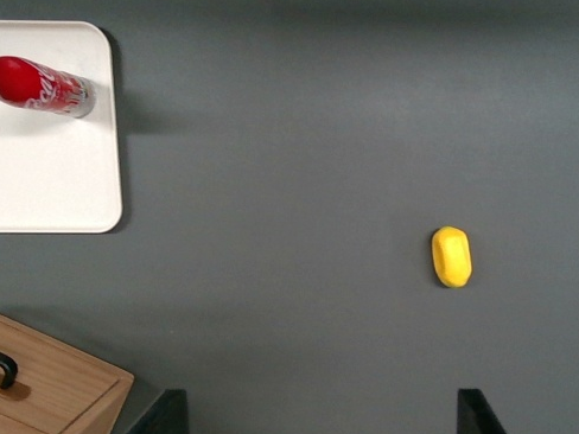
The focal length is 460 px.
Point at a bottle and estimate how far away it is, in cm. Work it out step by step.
Pixel: (23, 83)
Edge pixels: (19, 107), (32, 62)
Apparent size = √((32 − 19)² + (107 − 62)²) = 47 px
Actual size ≈ 5.0 cm
Distance = focal length × actual size / apparent size = 460 × 5.0 / 47 = 48.9 cm
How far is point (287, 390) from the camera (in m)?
0.661
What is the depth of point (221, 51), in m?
0.585
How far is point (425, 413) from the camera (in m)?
0.673
